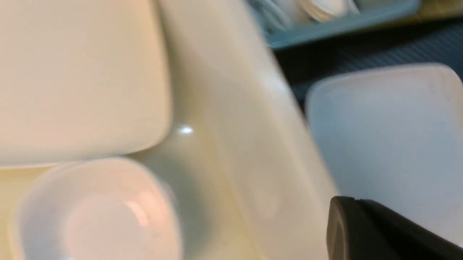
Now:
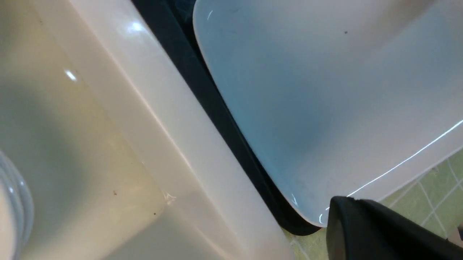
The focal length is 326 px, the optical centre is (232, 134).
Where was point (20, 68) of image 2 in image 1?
[187, 144]
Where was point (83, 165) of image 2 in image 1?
[209, 218]
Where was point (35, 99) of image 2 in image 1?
[191, 165]
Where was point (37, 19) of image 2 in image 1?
[205, 115]
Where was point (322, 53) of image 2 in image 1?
[389, 173]
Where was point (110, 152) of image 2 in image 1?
[228, 213]
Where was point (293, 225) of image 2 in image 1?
out of view
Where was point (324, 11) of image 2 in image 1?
[393, 142]
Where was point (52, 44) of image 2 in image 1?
[210, 133]
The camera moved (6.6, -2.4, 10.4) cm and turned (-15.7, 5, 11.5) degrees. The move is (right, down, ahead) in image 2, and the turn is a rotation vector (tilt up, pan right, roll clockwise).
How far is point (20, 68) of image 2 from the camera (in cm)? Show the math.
Match in image 1: (187, 144)
Lens distortion: small
Corrected for the turn = (187, 144) rotated by (15.7, -5, -11.5) degrees = (150, 65)
Disparity in x = 150 - 20 = 130 px
Pixels from centre = 150 - 232 = -82 px
Depth = (focal length · move right - pixels from centre · move ahead) / disparity = (326 · 6.6 - (-82) · 10.4) / 130 = (2151.6 - (-852.8)) / 130 = 3004.4 / 130 = 23.1 cm
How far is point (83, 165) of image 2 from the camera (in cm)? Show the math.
Match in image 1: (209, 218)
Lens distortion: small
Corrected for the turn = (209, 218) rotated by (15.7, -5, -11.5) degrees = (189, 133)
Disparity in x = 189 - 83 = 106 px
Pixels from centre = 189 - 232 = -43 px
Depth = (focal length · move right - pixels from centre · move ahead) / disparity = (326 · 6.6 - (-43) · 10.4) / 106 = (2151.6 - (-447.2)) / 106 = 2598.8 / 106 = 24.5 cm
